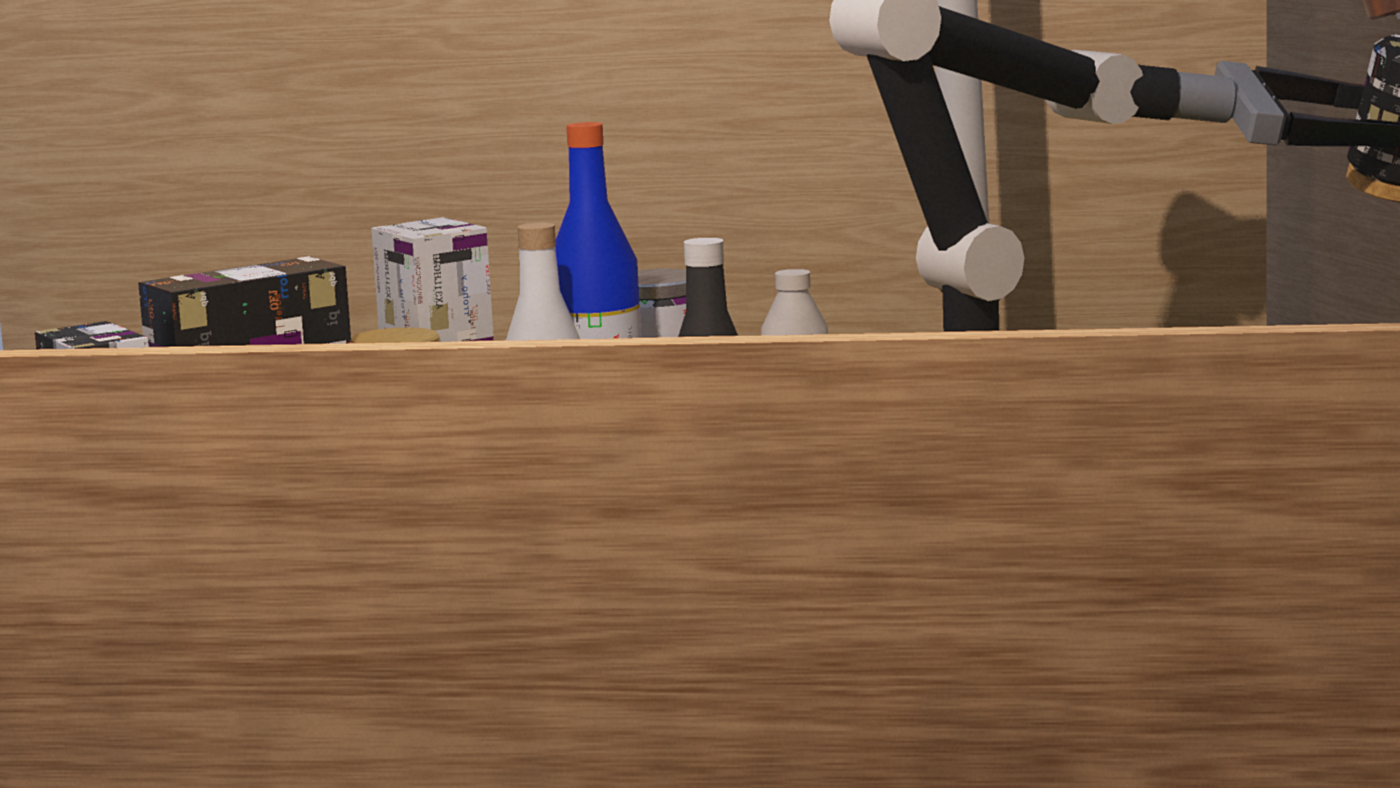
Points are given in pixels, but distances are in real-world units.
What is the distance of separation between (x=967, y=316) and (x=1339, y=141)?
410 mm

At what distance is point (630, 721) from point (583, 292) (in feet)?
1.99

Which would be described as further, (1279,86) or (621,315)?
(1279,86)

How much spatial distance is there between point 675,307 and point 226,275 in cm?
42.3

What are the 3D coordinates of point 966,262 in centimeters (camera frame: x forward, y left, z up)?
(219.3, -21.1, 10.4)

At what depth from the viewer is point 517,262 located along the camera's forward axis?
2.79 m

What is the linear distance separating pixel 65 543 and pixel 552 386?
1.098 feet

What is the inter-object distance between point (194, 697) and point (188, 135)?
1140 mm

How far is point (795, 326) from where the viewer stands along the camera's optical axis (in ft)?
7.75

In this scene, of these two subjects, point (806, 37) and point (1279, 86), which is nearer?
point (1279, 86)

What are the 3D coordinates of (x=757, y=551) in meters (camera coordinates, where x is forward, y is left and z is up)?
(1.707, -0.035, -0.097)

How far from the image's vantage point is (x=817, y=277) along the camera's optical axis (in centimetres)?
275.6

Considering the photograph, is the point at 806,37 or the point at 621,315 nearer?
the point at 621,315

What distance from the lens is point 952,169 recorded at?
7.161 ft

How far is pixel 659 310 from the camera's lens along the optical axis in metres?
2.46

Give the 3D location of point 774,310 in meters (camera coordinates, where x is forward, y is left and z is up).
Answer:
(2.374, -0.064, 0.072)

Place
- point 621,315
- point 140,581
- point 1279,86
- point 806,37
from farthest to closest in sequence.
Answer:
point 806,37, point 1279,86, point 621,315, point 140,581

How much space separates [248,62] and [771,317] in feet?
2.31

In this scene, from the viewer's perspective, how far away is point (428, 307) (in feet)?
7.72

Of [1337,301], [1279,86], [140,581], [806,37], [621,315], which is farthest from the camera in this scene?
[1337,301]

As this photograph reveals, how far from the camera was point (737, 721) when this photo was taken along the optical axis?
5.688 ft

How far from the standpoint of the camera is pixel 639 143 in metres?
2.75

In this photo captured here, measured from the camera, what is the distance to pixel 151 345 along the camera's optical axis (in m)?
2.23
